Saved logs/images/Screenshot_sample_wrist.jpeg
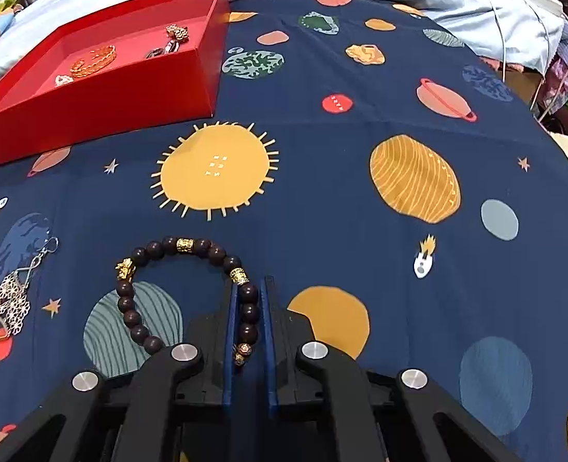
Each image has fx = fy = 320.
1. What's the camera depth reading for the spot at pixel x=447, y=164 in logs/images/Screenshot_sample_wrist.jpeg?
Roughly 0.163 meters from the viewpoint.
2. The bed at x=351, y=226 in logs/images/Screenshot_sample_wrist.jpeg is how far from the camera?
Close to 0.145 meters.
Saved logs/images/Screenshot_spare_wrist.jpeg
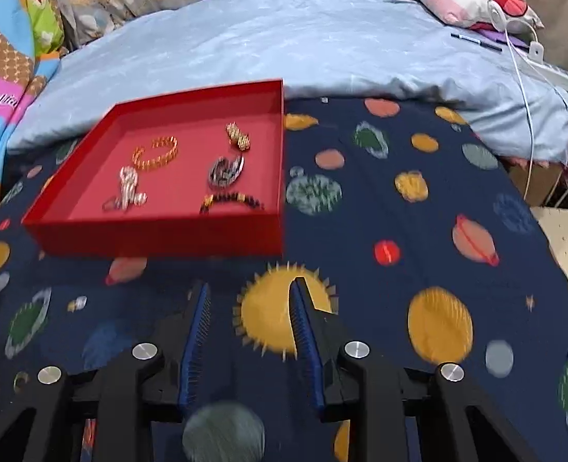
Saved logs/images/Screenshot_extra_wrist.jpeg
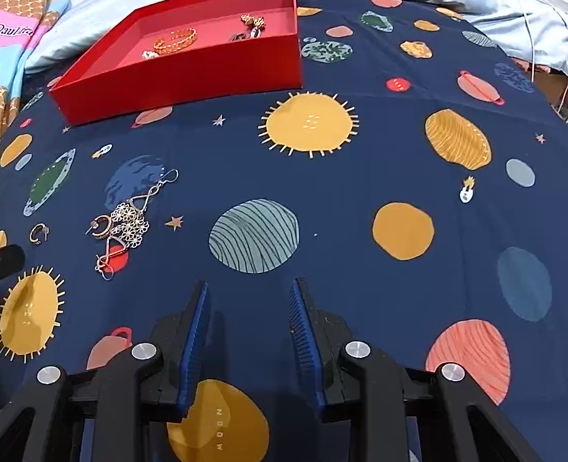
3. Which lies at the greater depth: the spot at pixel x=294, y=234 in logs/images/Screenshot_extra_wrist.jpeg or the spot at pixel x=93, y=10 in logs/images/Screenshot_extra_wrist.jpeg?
That would be the spot at pixel x=93, y=10 in logs/images/Screenshot_extra_wrist.jpeg.
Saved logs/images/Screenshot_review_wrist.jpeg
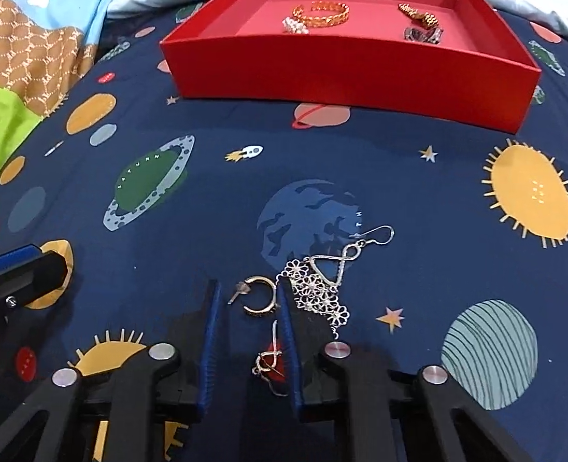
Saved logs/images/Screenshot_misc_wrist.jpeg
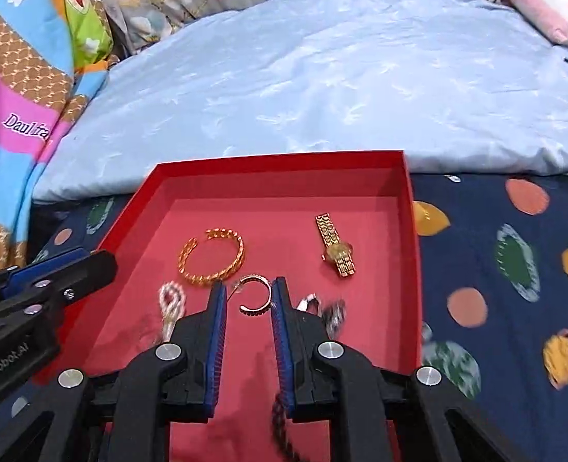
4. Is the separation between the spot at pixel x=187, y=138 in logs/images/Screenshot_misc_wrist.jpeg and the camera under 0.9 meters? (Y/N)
Y
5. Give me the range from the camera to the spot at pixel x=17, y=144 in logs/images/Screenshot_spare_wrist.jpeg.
0.403 meters, roughly.
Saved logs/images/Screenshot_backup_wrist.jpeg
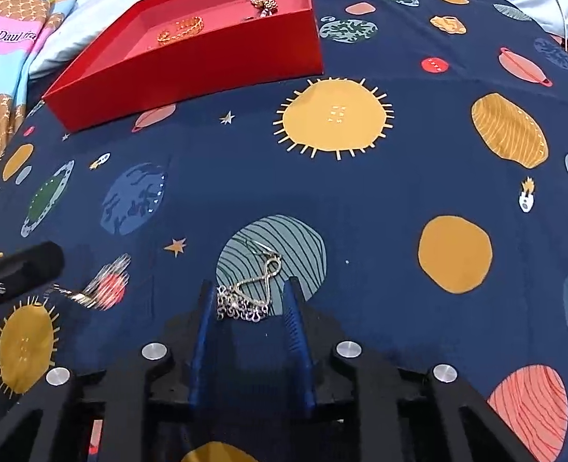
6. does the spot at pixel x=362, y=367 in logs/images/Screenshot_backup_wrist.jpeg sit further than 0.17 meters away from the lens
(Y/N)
N
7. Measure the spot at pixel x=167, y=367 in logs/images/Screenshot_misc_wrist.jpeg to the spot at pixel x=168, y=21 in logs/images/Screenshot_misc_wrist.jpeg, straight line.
Looks like 1.185 meters.
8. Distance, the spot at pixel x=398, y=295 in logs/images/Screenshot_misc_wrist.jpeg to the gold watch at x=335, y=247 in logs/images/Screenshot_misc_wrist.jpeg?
About 0.062 meters apart.
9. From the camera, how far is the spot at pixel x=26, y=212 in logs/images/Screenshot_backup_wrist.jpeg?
About 0.207 meters from the camera.
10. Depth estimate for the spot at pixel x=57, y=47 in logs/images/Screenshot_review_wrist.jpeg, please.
Depth: 0.320 meters.
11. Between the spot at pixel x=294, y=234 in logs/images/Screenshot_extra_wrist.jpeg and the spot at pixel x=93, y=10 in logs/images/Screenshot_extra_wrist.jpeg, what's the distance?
0.678 meters or so.
